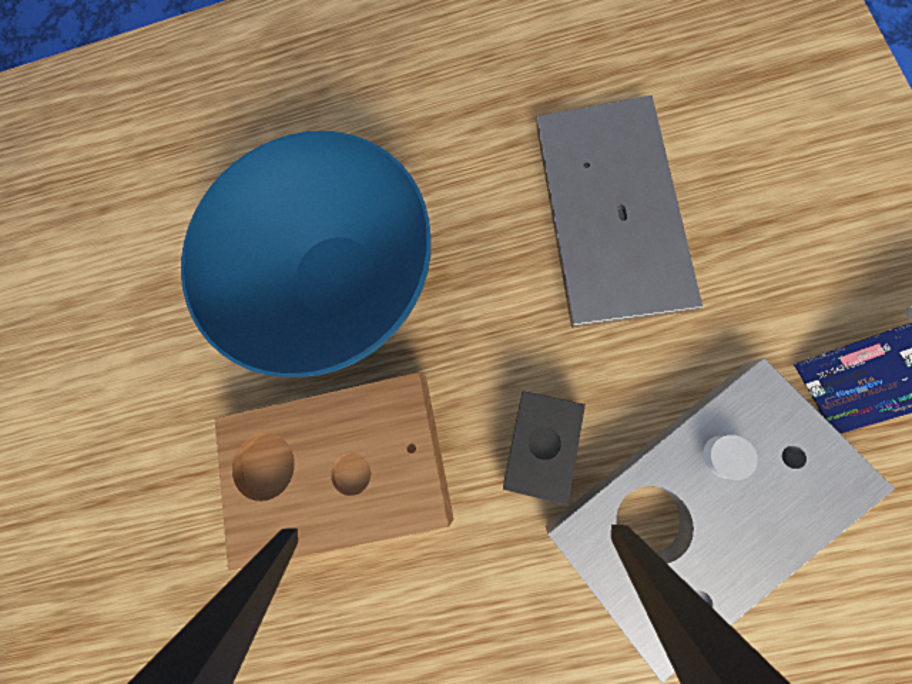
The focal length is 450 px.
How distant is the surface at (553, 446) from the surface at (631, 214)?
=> 193 mm
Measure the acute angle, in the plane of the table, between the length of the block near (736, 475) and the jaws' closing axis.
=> 37°
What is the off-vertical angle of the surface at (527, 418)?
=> 90°
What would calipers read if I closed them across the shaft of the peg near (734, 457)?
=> 28 mm
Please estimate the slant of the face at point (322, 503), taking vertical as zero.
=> 90°
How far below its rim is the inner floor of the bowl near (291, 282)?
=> 62 mm
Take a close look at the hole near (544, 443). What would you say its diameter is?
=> 23 mm
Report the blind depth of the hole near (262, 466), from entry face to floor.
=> 14 mm
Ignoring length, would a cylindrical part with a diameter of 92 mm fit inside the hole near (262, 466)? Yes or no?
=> No
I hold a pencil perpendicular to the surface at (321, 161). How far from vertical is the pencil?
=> 56°
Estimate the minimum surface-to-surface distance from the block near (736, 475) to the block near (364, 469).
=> 68 mm
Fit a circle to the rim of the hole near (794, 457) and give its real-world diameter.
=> 15 mm
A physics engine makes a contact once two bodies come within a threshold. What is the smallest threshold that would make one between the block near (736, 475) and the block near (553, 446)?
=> 6 mm
